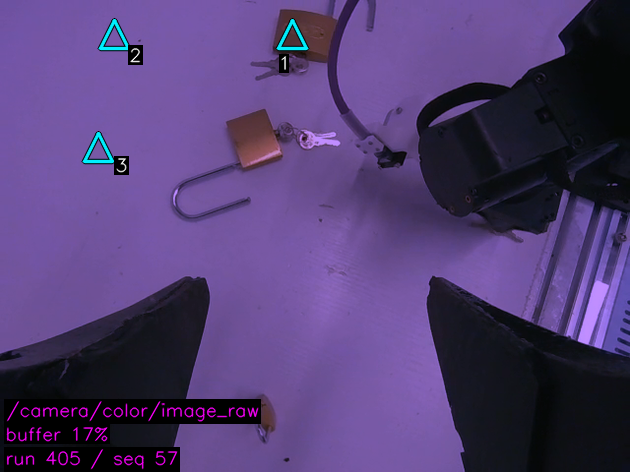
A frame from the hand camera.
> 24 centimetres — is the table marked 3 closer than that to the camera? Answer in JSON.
{"answer": false}
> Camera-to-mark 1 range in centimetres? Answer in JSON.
{"answer_cm": 42.9}
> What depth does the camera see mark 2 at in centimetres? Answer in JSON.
{"answer_cm": 44.0}
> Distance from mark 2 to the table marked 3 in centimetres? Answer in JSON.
{"answer_cm": 13.8}
